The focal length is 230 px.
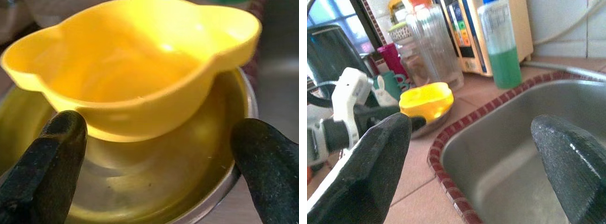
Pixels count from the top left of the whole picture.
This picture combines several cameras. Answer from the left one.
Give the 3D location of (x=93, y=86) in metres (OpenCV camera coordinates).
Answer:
(-0.039, -0.018, 0.161)

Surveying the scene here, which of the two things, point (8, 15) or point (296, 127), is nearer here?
point (8, 15)

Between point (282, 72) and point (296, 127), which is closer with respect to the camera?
point (296, 127)

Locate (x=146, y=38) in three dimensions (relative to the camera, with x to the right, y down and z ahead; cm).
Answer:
(-0.2, -5.3, 16.6)

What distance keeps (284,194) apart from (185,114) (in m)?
0.061

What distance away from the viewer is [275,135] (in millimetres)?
81

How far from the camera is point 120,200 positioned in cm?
13.0

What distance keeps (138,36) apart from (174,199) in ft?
0.368

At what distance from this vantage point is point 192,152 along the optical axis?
0.141 metres

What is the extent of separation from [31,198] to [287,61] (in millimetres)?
394

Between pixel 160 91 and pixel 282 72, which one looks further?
pixel 282 72

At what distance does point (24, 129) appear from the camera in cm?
15.9

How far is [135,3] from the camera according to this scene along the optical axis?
0.516ft

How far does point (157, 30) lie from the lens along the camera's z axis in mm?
162

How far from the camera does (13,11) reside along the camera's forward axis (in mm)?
227

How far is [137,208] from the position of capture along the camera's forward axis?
12.6cm

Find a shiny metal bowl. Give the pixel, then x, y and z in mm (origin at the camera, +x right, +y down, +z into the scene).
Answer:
[211,166], at (34, 30, 127)

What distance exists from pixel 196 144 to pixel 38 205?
10.3 centimetres
